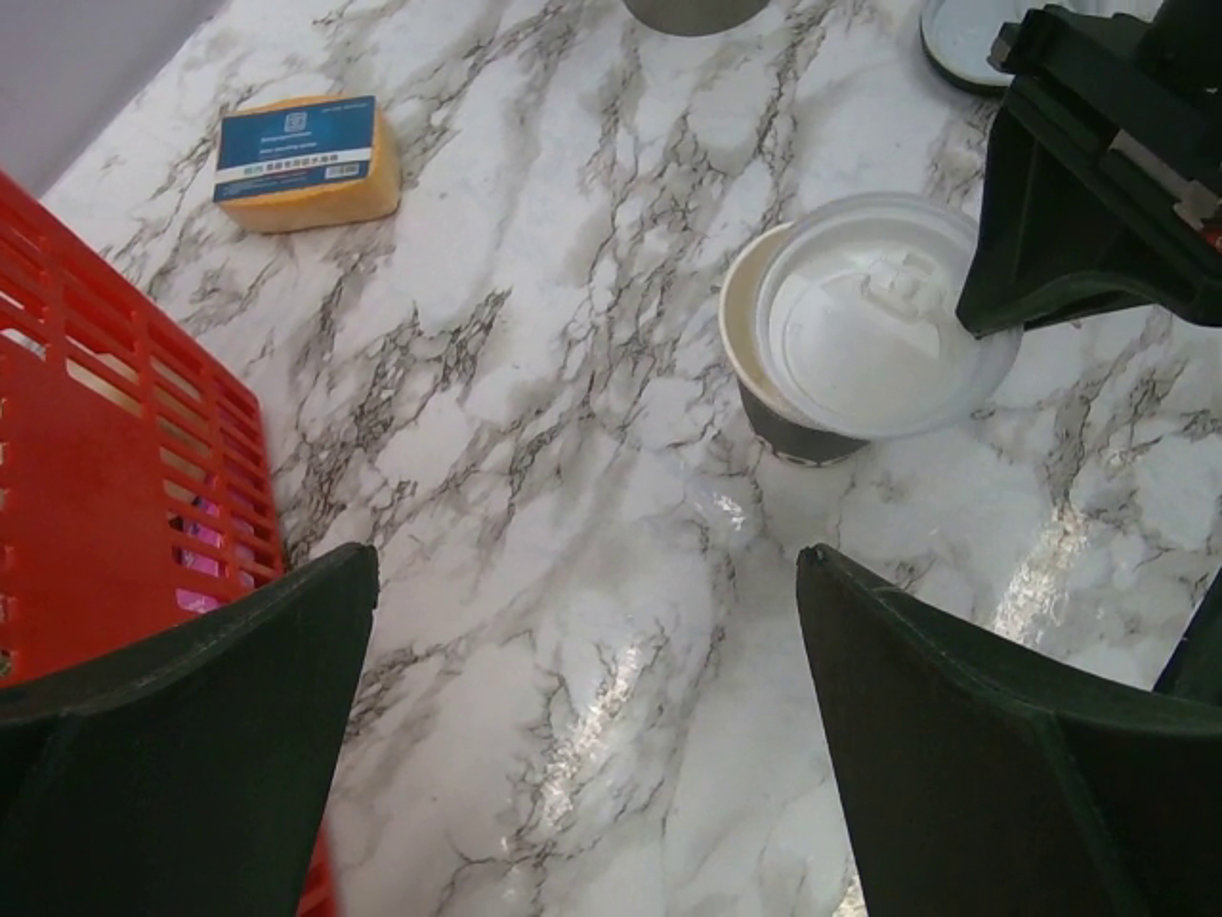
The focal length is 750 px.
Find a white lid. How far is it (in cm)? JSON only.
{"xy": [863, 342], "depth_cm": 27.1}
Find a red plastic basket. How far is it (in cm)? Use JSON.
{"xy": [138, 514], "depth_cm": 28.3}
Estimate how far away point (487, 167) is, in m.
0.458
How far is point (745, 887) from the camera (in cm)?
33.4
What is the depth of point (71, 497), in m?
0.250
